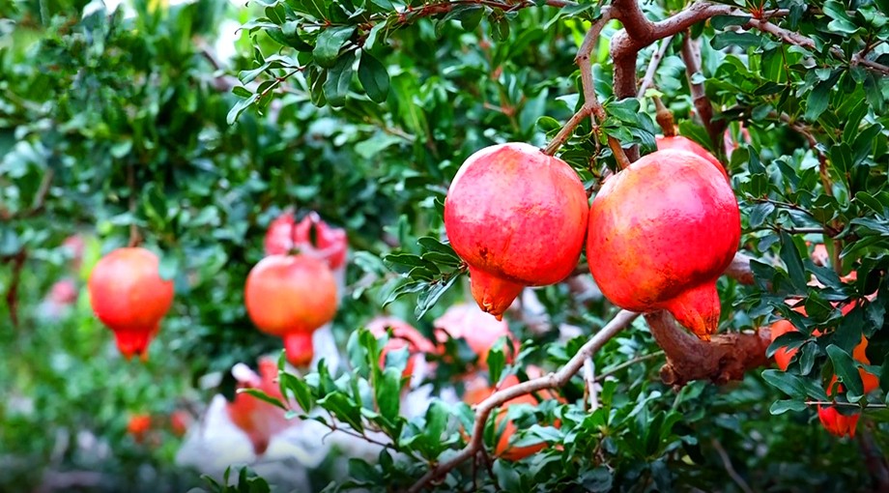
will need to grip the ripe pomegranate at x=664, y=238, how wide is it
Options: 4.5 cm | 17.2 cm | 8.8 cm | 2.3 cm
8.8 cm
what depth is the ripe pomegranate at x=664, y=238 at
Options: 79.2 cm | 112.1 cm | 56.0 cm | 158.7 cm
79.2 cm
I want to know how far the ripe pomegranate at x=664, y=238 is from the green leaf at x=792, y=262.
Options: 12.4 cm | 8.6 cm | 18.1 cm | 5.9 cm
18.1 cm
